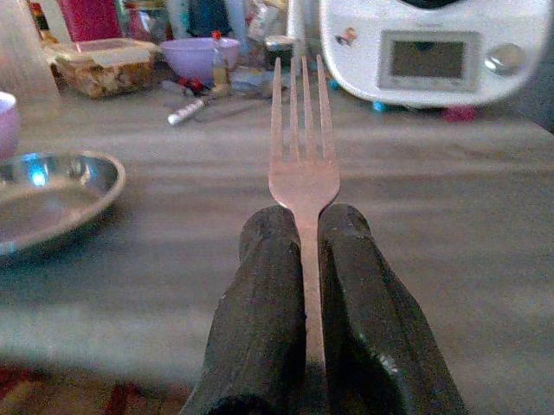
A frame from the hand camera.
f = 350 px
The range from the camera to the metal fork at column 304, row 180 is 5 in.
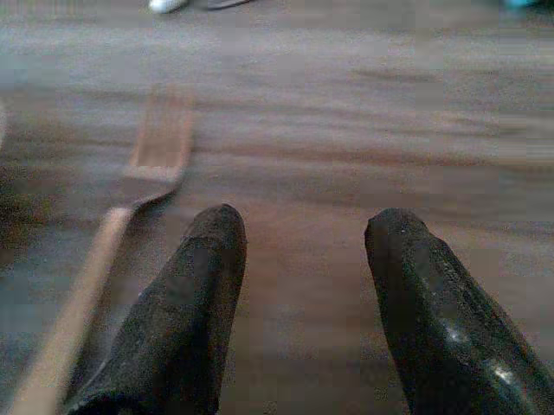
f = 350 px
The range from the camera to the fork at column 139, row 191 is 5 in.
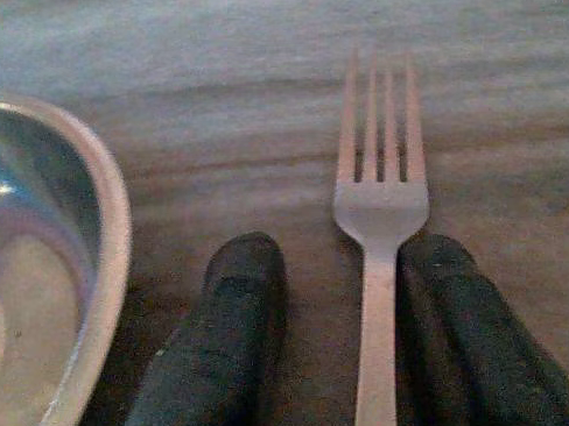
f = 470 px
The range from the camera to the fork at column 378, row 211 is 4 in.
